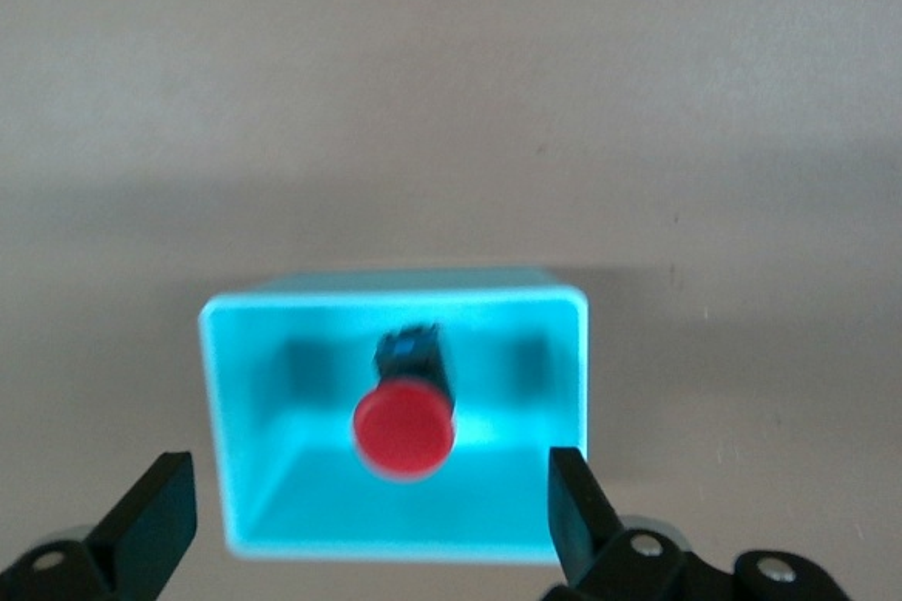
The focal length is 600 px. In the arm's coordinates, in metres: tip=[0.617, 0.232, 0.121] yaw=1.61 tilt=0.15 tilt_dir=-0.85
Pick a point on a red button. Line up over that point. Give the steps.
Red button: at (405, 427)
Spot straight below the gripper: (404, 372)
Gap right in the picture: about 0.001 m
Gap up in the picture: about -0.016 m
Picture right, in the arm's axes = (cos(yaw), sin(yaw)) = (cos(1.61), sin(1.61)) = (-0.039, 0.999)
Picture up, in the arm's axes = (-sin(yaw), cos(yaw)) = (-0.999, -0.039)
Move = gap right * picture right + gap up * picture up = 0.001 * (-0.039, 0.999) + (-0.016) * (-0.999, -0.039) = (0.016, 0.002) m
New position = tip + move = (0.617, 0.232) + (0.016, 0.002) = (0.633, 0.234) m
Distance to move = sqrt(0.016^2 + 0.002^2) = 0.016 m
Lined up before moving (within 0.02 m)? 0.016 < 0.02, so yes
